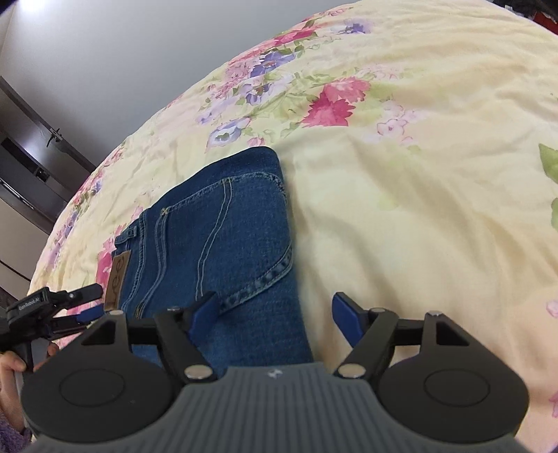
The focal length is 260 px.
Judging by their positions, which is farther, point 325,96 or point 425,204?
point 325,96

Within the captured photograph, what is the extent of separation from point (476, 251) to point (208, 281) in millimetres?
174

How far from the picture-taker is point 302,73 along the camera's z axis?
34.9cm

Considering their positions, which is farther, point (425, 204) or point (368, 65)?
point (368, 65)

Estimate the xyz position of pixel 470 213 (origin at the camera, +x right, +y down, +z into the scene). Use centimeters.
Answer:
(12.2, -1.3, 13.0)

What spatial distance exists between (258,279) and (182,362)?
102 millimetres

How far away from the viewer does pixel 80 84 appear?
1.51 meters

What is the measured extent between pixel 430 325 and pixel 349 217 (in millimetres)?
117

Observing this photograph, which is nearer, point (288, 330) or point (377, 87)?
point (288, 330)

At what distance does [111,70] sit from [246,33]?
3.736 feet

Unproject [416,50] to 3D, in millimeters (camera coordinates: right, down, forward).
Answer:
(184, -242, 241)

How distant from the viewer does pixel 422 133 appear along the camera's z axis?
0.19m

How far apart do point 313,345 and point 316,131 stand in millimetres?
206

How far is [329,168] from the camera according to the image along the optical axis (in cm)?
22.2

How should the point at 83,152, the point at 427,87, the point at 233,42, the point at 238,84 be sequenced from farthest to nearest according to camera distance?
the point at 83,152 → the point at 233,42 → the point at 238,84 → the point at 427,87

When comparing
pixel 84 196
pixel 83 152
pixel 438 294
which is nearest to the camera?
pixel 438 294

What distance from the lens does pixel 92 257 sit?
1.448ft

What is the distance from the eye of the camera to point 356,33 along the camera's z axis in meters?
0.37

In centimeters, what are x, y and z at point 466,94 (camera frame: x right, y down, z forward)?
(19.1, -14.0, 18.1)

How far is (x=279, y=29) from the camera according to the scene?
4.403 feet

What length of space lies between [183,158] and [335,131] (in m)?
0.26

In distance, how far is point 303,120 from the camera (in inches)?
11.14

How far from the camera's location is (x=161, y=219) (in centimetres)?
24.6
